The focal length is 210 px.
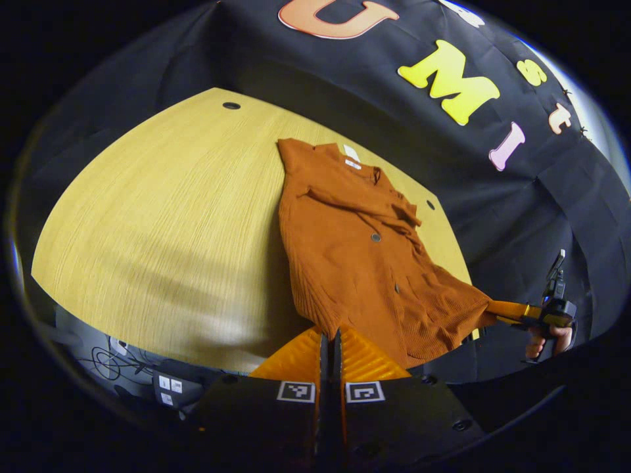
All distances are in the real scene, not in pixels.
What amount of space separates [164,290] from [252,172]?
0.263 m

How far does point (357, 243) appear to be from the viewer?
14.51 inches

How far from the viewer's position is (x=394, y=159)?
73.1 cm

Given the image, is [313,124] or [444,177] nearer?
[313,124]

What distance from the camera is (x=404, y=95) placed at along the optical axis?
480 mm

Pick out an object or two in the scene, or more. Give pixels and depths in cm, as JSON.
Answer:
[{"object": "table", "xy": [166, 223], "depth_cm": 22.0}, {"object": "buttons", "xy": [376, 236], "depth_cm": 41.0}, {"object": "cardigan", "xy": [369, 262], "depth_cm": 35.3}]

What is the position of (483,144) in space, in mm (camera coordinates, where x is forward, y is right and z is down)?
(581, 682, -447)

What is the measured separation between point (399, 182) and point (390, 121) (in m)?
0.259

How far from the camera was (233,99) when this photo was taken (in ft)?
1.547

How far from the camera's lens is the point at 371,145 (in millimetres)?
685

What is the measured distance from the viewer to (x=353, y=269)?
1.050 feet

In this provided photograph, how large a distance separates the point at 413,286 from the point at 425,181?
2.219 ft

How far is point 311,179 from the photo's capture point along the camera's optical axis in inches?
15.54

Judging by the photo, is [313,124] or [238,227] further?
[313,124]

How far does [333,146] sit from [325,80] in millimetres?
259

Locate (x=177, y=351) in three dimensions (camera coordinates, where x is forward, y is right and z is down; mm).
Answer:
(150, -146, 132)

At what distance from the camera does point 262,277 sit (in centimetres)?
25.4

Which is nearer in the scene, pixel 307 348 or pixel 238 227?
pixel 307 348
